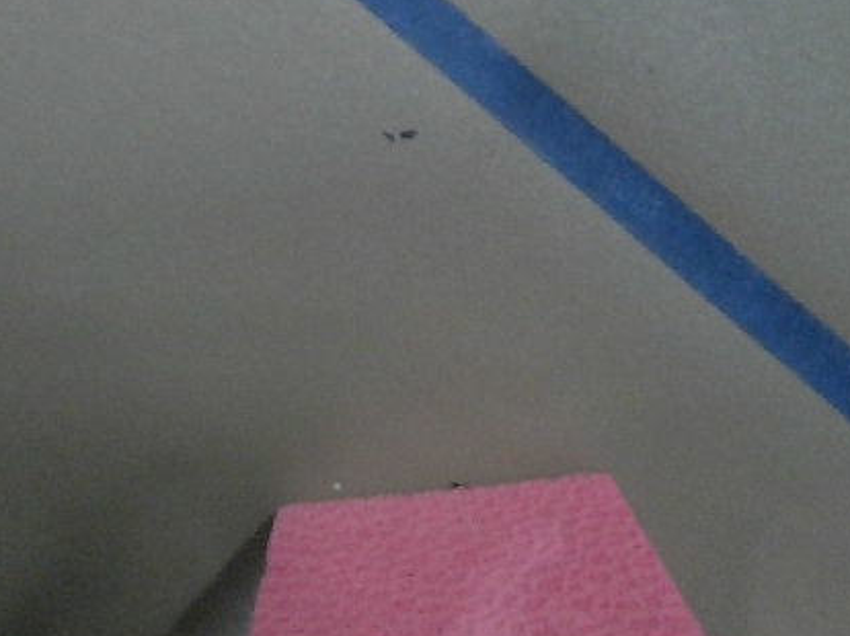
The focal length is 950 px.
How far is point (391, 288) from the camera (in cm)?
16.8
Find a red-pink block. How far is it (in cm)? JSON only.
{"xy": [512, 595], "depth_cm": 14.0}
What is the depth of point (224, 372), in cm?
17.1
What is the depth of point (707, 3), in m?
0.160
